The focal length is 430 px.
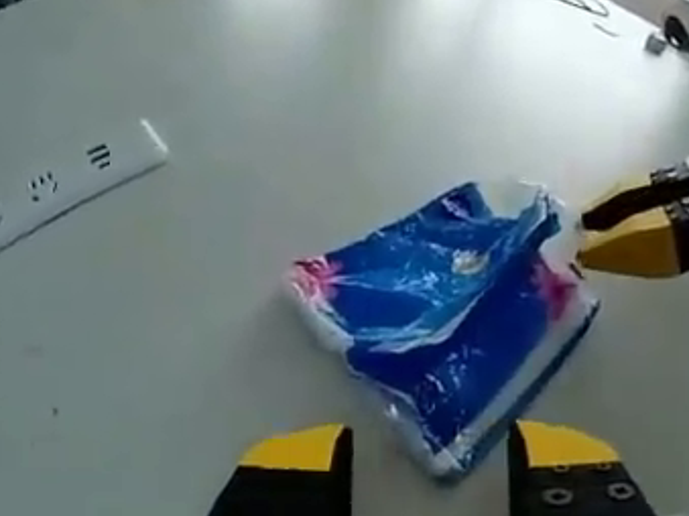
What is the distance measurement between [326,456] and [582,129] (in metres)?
0.362

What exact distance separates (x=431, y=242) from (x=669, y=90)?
62.4 centimetres

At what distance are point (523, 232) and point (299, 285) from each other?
0.101 metres

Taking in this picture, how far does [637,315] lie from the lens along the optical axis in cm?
19.7

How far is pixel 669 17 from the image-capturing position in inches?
34.10

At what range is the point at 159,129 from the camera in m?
0.254

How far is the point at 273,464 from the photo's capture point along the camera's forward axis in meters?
0.094

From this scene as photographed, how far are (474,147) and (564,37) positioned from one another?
45.3 centimetres

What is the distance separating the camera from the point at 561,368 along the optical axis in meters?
0.174

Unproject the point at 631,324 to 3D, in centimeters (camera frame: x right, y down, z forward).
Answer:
(15.4, 3.8, 19.3)

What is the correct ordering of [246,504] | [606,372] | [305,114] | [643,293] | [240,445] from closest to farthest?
[246,504] < [240,445] < [606,372] < [643,293] < [305,114]

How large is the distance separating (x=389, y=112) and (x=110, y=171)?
0.639 feet

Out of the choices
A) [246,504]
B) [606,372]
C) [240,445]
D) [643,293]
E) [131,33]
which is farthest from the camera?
[131,33]

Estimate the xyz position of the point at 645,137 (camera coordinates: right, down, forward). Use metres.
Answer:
(0.311, -0.128, 0.355)

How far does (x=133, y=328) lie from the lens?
0.166 meters

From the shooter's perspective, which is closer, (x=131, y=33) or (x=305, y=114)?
(x=305, y=114)

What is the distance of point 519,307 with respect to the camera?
6.94 inches

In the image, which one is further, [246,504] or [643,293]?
[643,293]

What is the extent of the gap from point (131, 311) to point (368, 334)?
0.351 feet

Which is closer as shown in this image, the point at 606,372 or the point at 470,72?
the point at 606,372

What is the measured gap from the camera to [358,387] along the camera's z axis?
163 millimetres

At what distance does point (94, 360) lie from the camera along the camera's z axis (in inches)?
6.05

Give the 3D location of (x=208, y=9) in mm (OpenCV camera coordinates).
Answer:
(-169, -276, 413)
